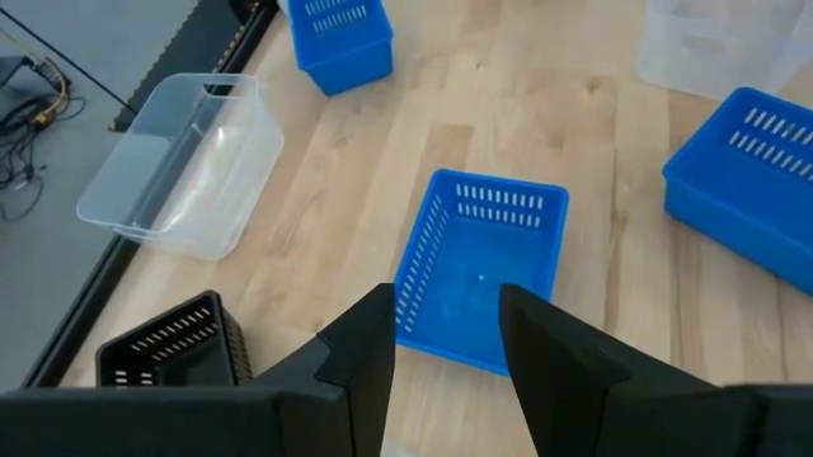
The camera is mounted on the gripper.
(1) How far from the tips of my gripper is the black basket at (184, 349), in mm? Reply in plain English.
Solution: Right now, the black basket at (184, 349) is 355 mm from the gripper tips.
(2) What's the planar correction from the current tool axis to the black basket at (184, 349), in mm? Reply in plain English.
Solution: The sideways and vertical offset from the gripper's axis to the black basket at (184, 349) is 218 mm left and 174 mm down.
